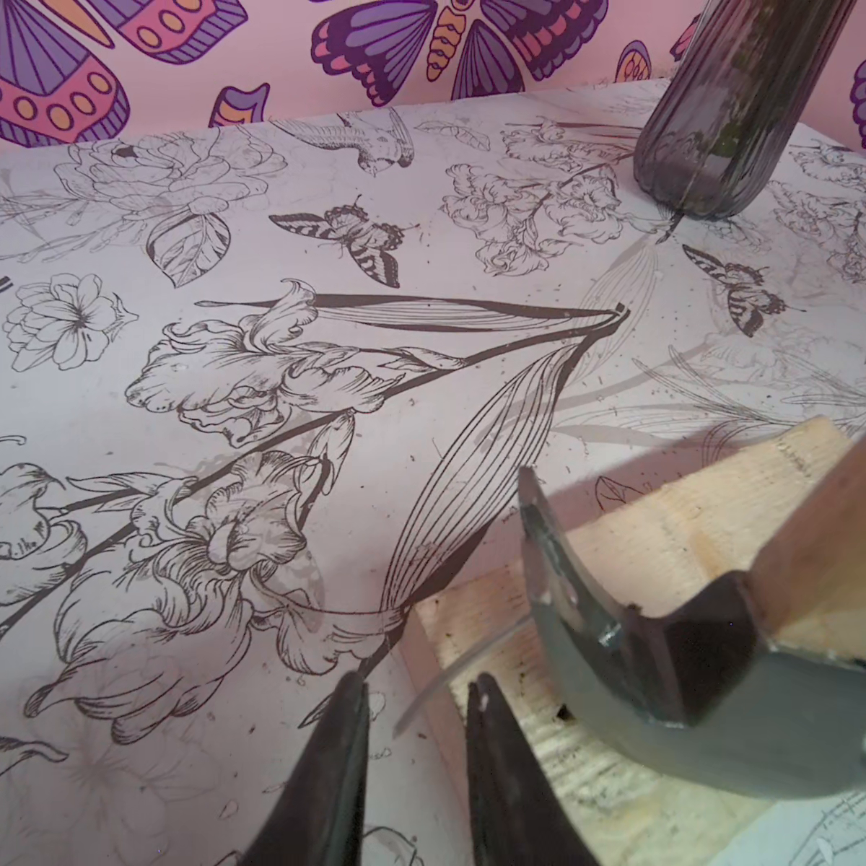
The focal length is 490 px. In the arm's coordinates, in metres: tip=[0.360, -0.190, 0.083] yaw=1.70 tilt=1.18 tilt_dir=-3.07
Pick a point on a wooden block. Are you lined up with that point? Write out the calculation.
Wooden block: pixel (697, 527)
Spot straight below the gripper: (391, 762)
Error right in the picture ~ 0.102 m
Error up in the picture ~ 0.061 m
Picture right, in the arm's axes = (cos(yaw), sin(yaw)) = (cos(1.70), sin(1.70)) = (-0.129, 0.992)
Picture up, in the arm's axes = (-sin(yaw), cos(yaw)) = (-0.992, -0.129)
Move = error right * picture right + error up * picture up = 0.102 * (-0.129, 0.992) + 0.061 * (-0.992, -0.129) = (-0.074, 0.093) m
Goal = tip + move = (0.360, -0.190) + (-0.074, 0.093) = (0.286, -0.097) m
Length of the move = sqrt((-0.074)**2 + 0.093**2) = 0.119 m
Lined up (within 0.02 m)? 0.119 >= 0.02, so no
